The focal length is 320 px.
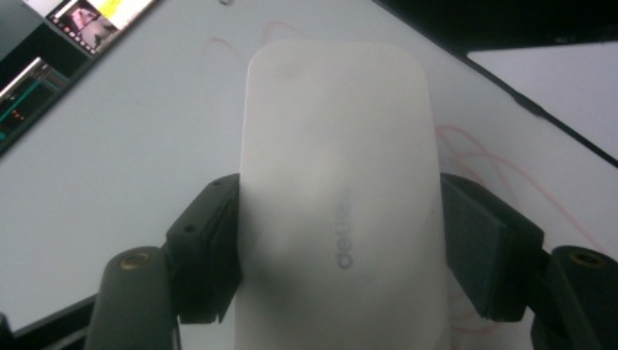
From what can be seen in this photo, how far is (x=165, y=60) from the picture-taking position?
129 mm

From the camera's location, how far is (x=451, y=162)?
0.425 feet

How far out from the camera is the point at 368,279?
8.7 cm

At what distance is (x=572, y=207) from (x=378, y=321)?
4.12 inches

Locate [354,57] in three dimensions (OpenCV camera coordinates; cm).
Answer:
(1.5, -3.8, 10.2)

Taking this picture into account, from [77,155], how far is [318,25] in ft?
0.358

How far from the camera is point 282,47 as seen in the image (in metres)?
0.102

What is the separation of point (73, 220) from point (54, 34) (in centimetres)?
152.1

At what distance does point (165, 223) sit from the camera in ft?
0.396

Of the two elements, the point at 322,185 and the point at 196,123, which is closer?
the point at 322,185

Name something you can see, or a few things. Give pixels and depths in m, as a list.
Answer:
- eraser [338,191]: 0.092 m

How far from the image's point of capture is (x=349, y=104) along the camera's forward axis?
98 millimetres

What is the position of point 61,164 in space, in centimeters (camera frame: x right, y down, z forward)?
(-9.2, -0.4, 11.7)

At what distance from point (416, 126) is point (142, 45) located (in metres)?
0.112

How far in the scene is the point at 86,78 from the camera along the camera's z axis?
12.4 cm

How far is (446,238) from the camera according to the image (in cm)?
9.1

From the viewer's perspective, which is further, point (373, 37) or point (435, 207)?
point (373, 37)

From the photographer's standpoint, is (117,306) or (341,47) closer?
(117,306)
